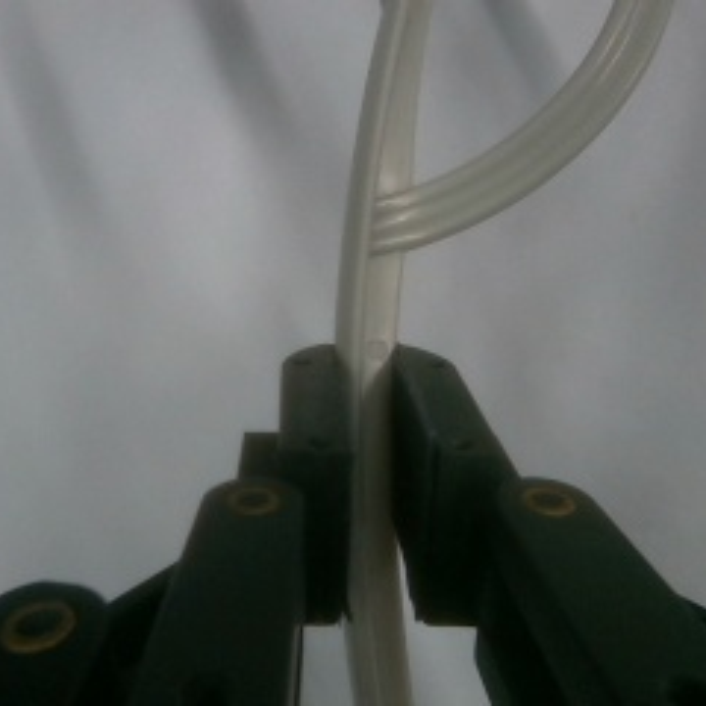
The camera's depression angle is 82 degrees.
